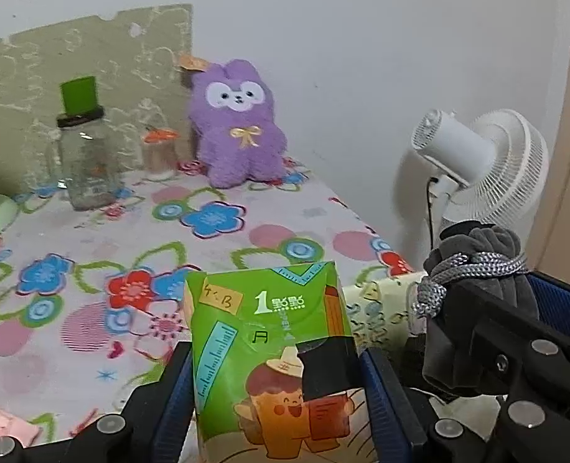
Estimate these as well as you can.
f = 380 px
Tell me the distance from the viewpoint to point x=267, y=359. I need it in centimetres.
10.4
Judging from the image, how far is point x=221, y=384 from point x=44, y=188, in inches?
25.5
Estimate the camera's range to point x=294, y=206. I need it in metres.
0.509
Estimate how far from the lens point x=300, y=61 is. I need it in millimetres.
661
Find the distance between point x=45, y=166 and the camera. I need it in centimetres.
57.8
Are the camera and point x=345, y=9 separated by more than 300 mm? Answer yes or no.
Yes.
